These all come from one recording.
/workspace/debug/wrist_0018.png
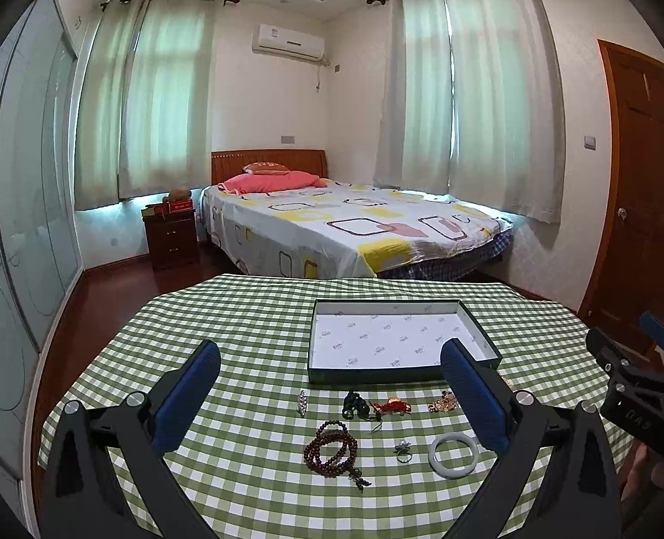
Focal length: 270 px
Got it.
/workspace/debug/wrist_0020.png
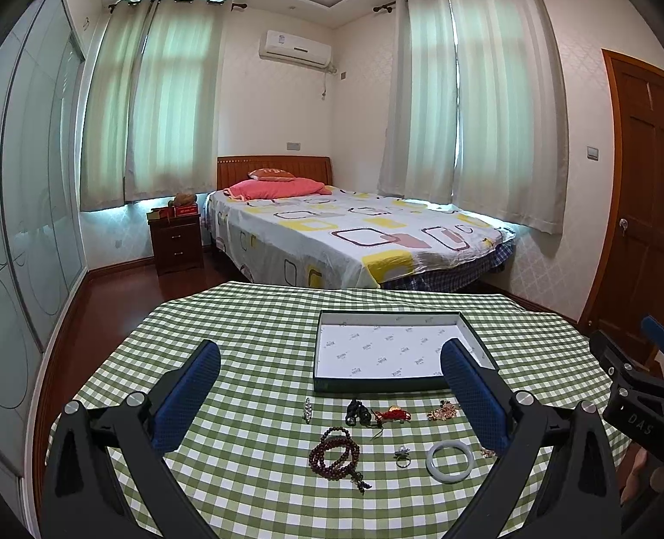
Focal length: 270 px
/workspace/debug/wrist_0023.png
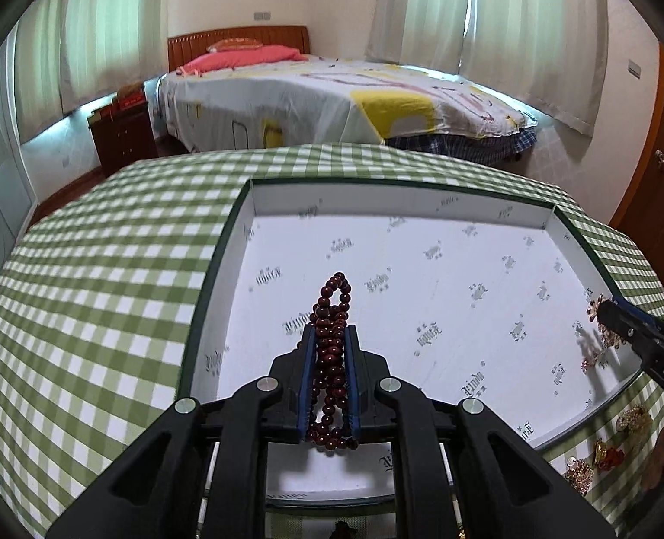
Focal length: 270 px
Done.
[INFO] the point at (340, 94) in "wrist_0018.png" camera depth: 259.7cm
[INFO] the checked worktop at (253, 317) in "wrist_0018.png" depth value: 54.9cm
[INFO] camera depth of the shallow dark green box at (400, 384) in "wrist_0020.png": 38.7cm
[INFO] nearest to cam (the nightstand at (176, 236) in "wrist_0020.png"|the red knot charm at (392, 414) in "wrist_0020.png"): The red knot charm
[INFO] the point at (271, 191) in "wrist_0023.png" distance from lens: 20.9cm
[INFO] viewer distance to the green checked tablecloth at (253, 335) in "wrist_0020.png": 53.4cm
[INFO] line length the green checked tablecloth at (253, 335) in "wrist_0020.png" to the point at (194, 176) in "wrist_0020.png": 218.8cm
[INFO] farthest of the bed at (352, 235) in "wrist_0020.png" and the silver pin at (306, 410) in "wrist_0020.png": The bed
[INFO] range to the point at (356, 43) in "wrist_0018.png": 217.0cm
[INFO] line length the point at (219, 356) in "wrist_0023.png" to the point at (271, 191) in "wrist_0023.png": 13.7cm
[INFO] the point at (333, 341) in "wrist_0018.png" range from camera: 48.3cm
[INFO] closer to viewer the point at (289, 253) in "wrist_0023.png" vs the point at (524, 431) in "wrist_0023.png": The point at (524, 431) in "wrist_0023.png"
